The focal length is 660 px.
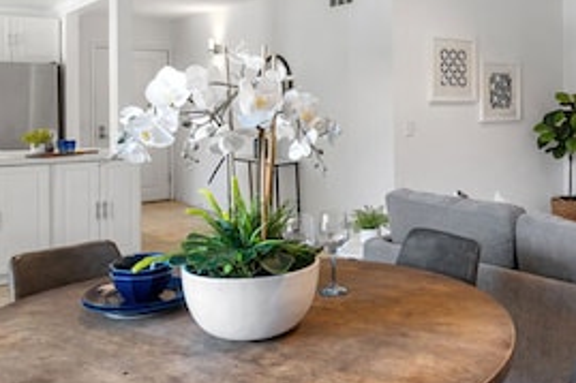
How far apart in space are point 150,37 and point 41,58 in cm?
181

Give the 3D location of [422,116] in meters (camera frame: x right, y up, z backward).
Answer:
(1.15, 0.64, -5.42)

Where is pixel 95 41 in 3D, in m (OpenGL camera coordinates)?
(-2.18, 1.78, -8.08)

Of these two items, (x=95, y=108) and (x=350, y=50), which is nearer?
(x=350, y=50)

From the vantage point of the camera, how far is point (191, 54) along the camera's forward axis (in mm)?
8673

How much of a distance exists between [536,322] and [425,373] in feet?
4.31

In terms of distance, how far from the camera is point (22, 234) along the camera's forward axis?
5382mm

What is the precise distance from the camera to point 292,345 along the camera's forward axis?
1.45 metres

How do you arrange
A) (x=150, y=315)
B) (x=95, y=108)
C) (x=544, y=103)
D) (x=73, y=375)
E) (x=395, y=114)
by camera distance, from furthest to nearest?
(x=95, y=108)
(x=544, y=103)
(x=395, y=114)
(x=150, y=315)
(x=73, y=375)

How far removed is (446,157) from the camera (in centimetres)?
560

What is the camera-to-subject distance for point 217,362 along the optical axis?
139 cm

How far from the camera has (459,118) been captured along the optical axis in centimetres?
565

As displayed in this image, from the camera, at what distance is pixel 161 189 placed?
9.22 meters

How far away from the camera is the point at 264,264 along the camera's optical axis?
4.71 ft

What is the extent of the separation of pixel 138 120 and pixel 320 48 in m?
4.85

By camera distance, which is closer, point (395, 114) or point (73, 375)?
point (73, 375)

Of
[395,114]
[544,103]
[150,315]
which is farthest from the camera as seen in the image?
[544,103]

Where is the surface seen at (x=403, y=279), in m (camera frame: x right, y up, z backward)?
(0.35, -0.26, -1.96)

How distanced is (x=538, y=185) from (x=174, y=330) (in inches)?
214

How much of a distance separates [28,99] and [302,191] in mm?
2906

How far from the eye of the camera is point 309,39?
6323mm

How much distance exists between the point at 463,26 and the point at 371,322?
15.0 feet

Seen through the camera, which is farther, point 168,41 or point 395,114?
point 168,41
